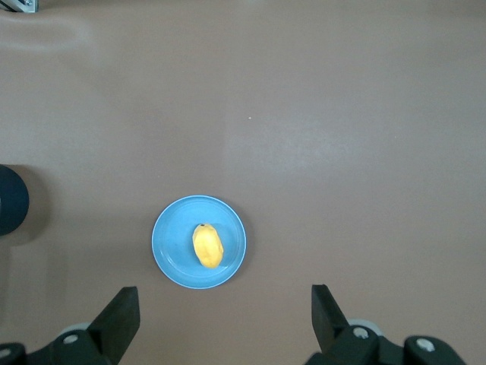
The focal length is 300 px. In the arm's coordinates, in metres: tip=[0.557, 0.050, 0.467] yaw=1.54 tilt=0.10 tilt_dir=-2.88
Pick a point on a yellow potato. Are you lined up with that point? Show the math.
Yellow potato: pixel (208, 247)
Spot straight below the gripper: (244, 207)
Gap right in the picture ≈ -0.070 m
Gap up in the picture ≈ -0.070 m
Picture right, in the arm's axes = (cos(yaw), sin(yaw)) = (cos(1.54), sin(1.54)) = (0.031, 1.000)
Picture up, in the arm's axes = (-sin(yaw), cos(yaw)) = (-1.000, 0.031)
Move = gap right × picture right + gap up × picture up = -0.070 × (0.031, 1.000) + (-0.070) × (-1.000, 0.031) = (0.068, -0.072) m
Target = tip + move = (0.557, 0.050) + (0.068, -0.072) = (0.625, -0.022) m
Distance to move = √(0.068² + (-0.072)²) = 0.099 m
Lined up (within 0.02 m)? 0.099 ≥ 0.02, so no
